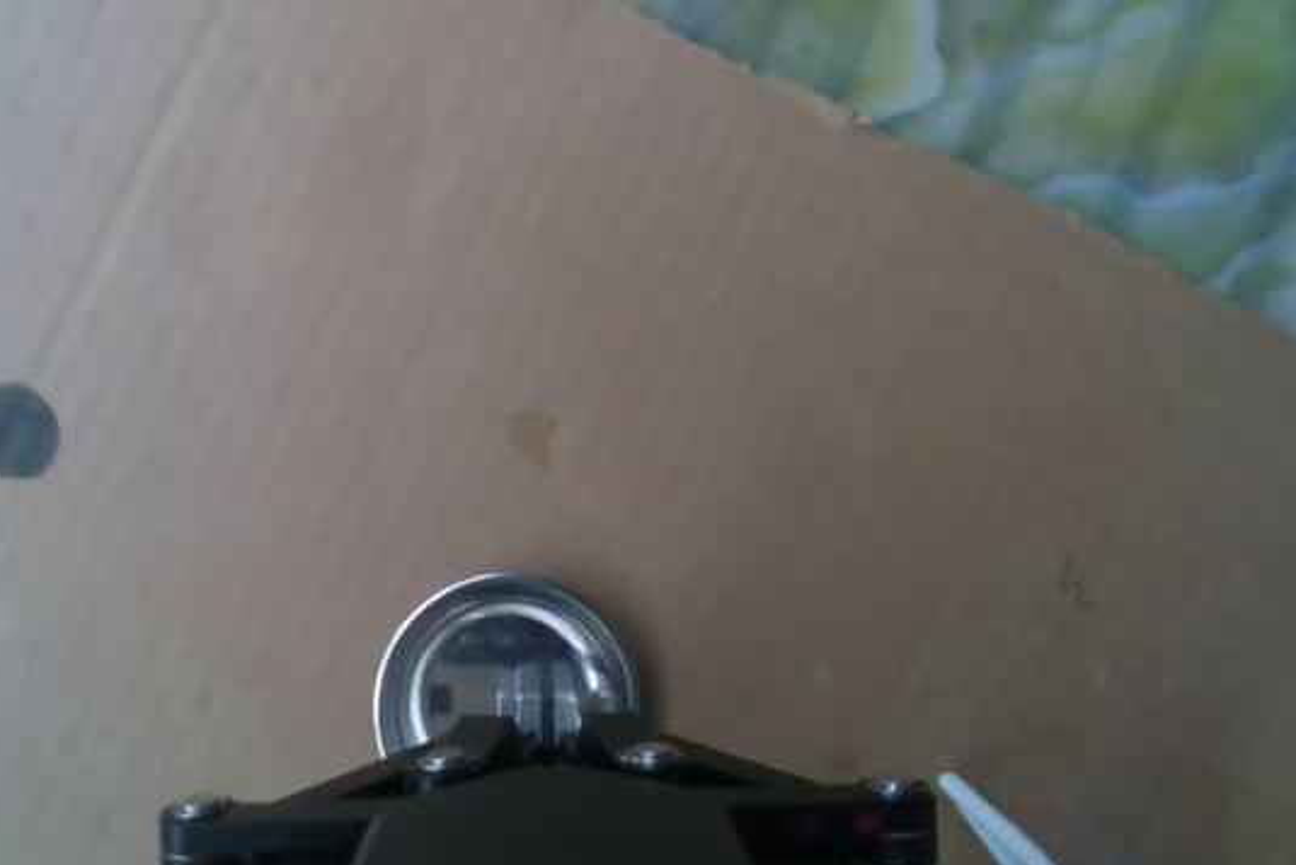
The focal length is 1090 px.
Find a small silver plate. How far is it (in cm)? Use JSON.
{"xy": [505, 650], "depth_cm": 25.2}
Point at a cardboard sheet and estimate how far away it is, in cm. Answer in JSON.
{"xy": [468, 294], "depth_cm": 26.4}
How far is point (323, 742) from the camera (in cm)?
26.2
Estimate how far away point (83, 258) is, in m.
0.26
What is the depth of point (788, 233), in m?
0.27
